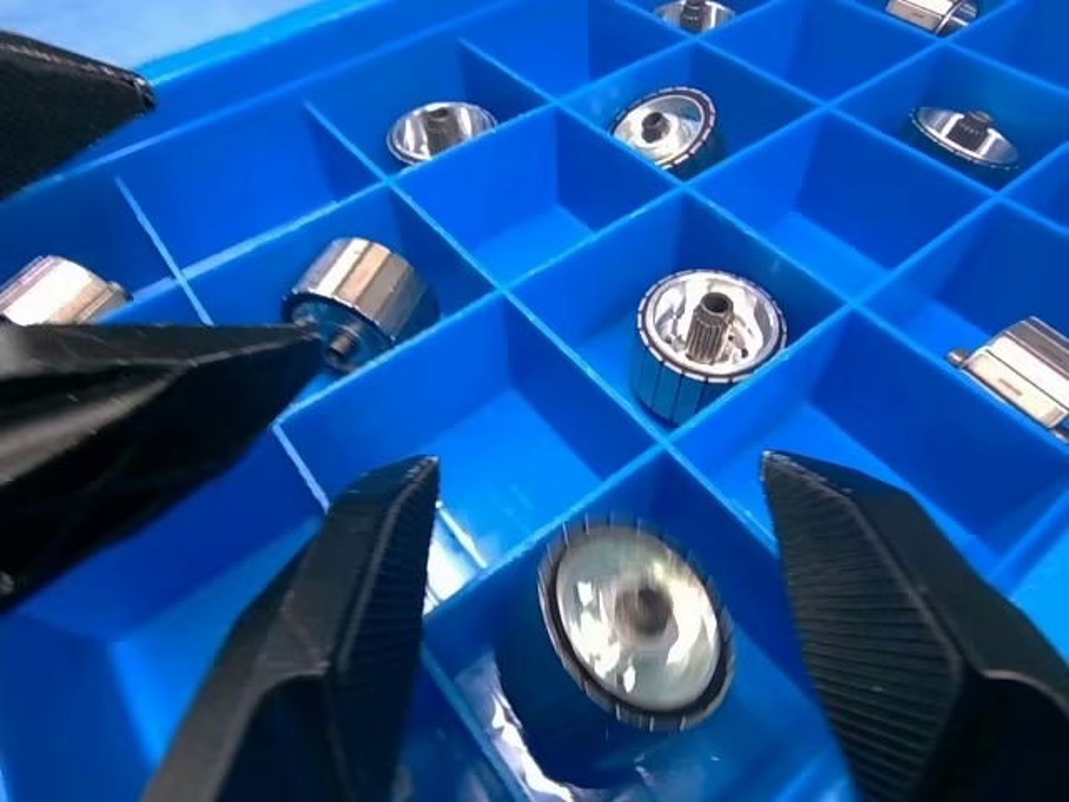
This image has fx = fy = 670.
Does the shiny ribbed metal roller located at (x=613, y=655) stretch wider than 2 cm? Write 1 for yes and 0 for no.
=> 1
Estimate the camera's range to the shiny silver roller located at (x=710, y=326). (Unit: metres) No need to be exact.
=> 0.15 m
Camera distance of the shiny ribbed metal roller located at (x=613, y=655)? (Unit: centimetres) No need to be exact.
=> 10 cm
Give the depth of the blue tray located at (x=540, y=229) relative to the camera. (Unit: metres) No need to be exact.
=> 0.21 m
